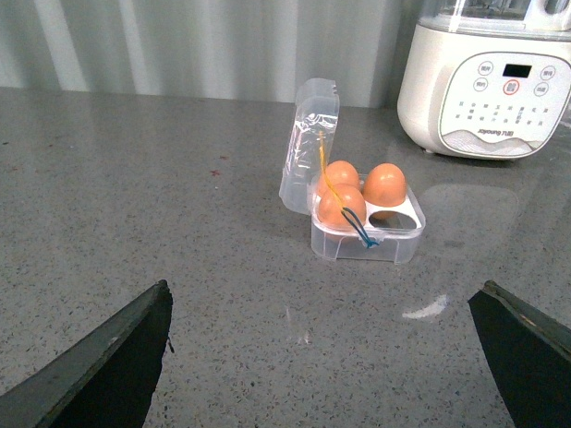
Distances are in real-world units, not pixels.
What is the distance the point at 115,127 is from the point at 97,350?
1.944 feet

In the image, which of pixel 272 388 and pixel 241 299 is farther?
pixel 241 299

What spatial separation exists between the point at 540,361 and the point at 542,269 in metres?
0.309

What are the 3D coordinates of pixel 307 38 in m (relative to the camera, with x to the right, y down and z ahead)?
(0.041, -0.330, 0.690)

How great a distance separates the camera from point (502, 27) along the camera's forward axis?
0.452 meters

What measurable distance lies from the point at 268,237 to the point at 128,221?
13.9cm

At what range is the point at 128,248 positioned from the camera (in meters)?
0.327

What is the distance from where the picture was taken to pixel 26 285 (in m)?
0.283

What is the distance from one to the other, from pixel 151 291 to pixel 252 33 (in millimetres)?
694

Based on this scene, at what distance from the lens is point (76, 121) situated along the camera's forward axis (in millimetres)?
607

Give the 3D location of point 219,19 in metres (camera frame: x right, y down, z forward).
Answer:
(-0.121, -0.358, 0.677)

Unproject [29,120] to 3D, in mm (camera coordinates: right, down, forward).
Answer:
(-418, -153, 600)

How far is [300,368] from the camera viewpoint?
0.762ft

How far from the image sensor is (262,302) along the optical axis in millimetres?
279

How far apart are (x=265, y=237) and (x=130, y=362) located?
0.273m

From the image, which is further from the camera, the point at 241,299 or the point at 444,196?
the point at 444,196

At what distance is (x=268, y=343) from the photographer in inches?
9.73

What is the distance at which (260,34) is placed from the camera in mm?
689

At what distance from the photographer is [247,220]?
1.225 ft

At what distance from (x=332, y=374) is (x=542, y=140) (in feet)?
1.457

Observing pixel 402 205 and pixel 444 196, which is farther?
pixel 444 196

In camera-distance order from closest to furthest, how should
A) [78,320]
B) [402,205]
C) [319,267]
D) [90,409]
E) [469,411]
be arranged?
[90,409] < [469,411] < [78,320] < [319,267] < [402,205]

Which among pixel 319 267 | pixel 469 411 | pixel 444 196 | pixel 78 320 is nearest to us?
pixel 469 411
